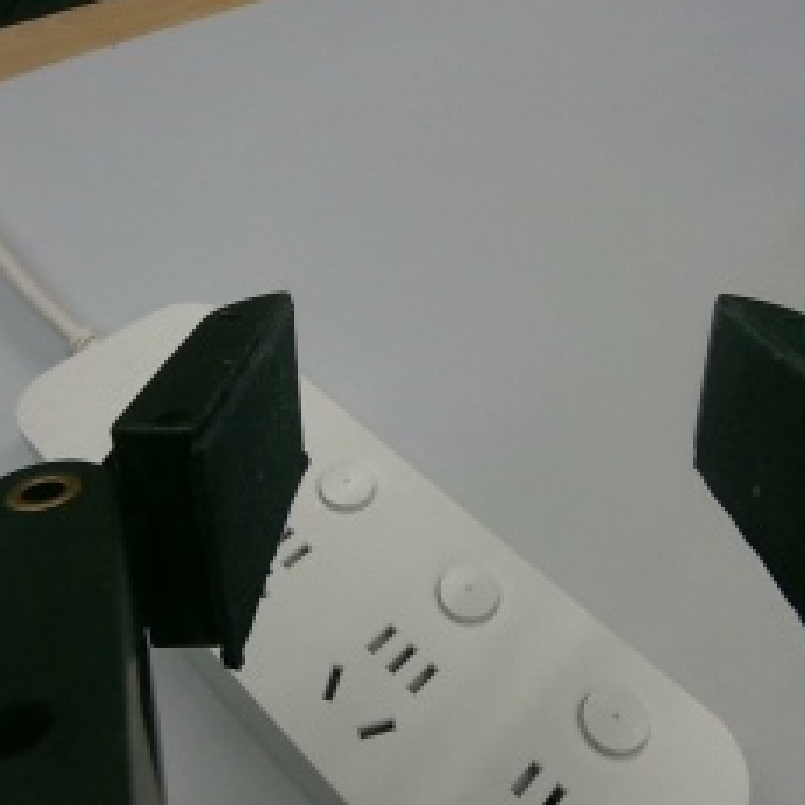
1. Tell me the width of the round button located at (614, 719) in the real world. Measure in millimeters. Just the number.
14
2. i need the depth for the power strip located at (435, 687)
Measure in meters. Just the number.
0.166
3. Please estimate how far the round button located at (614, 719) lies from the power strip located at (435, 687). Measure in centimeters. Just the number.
3.9
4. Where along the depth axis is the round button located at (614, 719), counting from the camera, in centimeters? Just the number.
16.3
